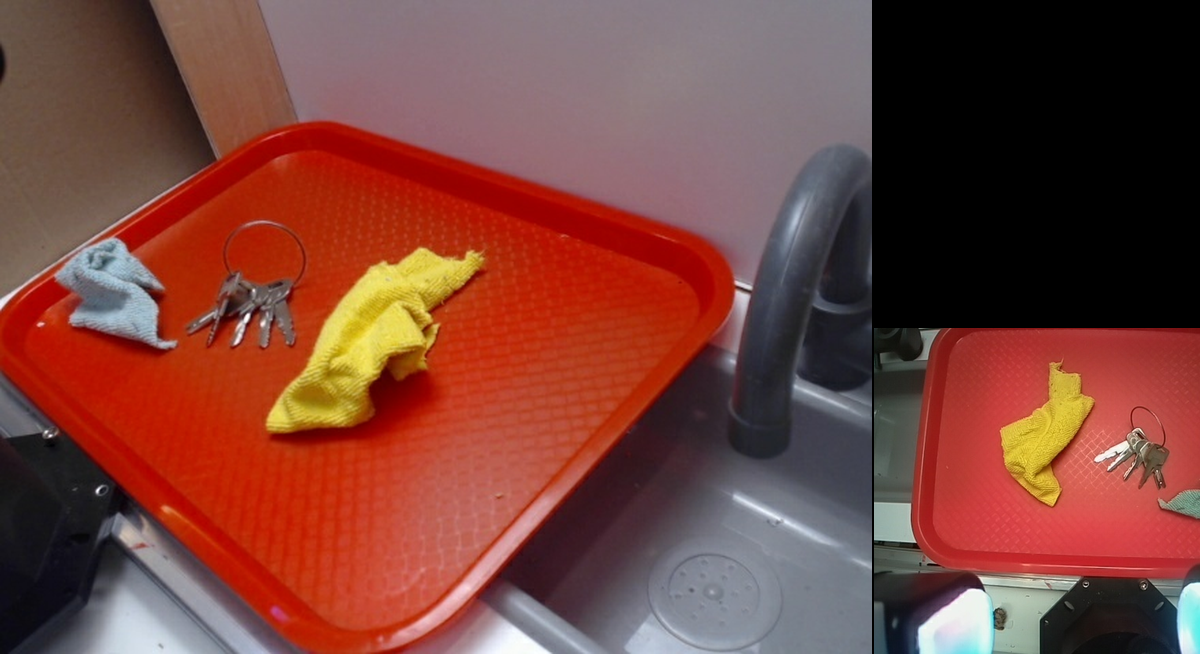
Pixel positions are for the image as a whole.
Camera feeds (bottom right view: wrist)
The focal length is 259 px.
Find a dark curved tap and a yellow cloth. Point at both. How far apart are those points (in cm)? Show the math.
Dark curved tap: at (885, 330), depth ≈ 29.8 cm
Yellow cloth: at (1043, 441), depth ≈ 27.4 cm
Difference in the image plane ≈ 25.9 cm
Depth difference = 29.8 - 27.4 = 2.4 cm
Total distance = sqrt(difference in the image plane^2 + depth difference^2) = sqrt(25.9^2 + 2.4^2) = 26.0 cm
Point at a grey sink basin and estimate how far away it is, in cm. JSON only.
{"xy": [874, 437], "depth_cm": 33.0}
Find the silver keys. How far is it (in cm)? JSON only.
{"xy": [1140, 456], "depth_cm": 29.6}
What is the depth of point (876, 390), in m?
0.333
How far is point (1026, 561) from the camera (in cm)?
28.3
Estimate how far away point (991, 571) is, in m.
0.293
